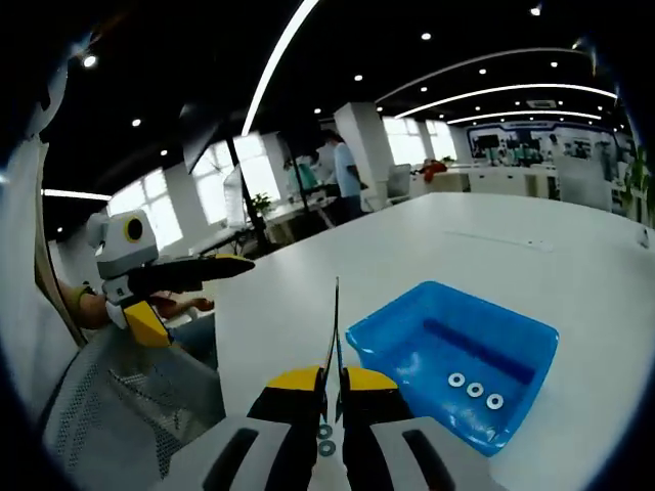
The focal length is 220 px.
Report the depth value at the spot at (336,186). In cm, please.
approx. 227.6 centimeters

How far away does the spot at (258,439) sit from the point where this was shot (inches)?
approx. 1.7 inches

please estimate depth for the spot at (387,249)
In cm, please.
approx. 49.9 centimeters

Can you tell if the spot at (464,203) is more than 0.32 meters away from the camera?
yes

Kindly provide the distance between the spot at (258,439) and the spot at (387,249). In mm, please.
approx. 488 millimeters

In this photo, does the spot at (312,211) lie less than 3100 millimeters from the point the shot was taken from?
yes

